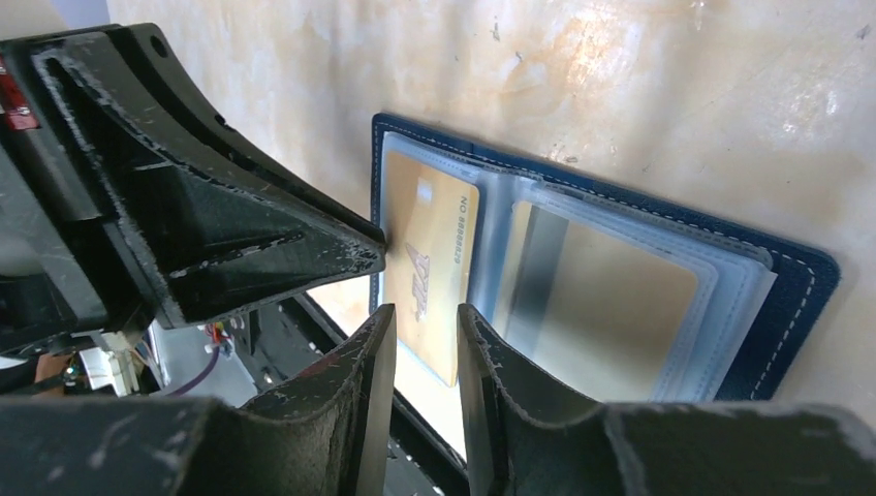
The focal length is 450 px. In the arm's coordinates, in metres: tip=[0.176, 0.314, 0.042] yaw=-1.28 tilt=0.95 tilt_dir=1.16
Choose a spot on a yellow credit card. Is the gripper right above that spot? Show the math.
Yellow credit card: at (430, 214)
Going straight down, the gripper lands at: (471, 294)
Offset right in the image ≈ -0.020 m
Offset up in the image ≈ 0.027 m
Image right, in the arm's axes = (cos(yaw), sin(yaw)) = (cos(-1.28), sin(-1.28)) = (0.287, -0.958)
Image up, in the arm's axes = (-sin(yaw), cos(yaw)) = (0.958, 0.287)
Move = offset right · image right + offset up · image up = -0.020 · (0.287, -0.958) + 0.027 · (0.958, 0.287) = (0.020, 0.027) m
Goal = tip + move = (0.176, 0.314) + (0.020, 0.027) = (0.196, 0.341) m
Distance to move = √(0.020² + 0.027²) = 0.034 m
Lined up (within 0.02 m)? 0.034 ≥ 0.02, so no
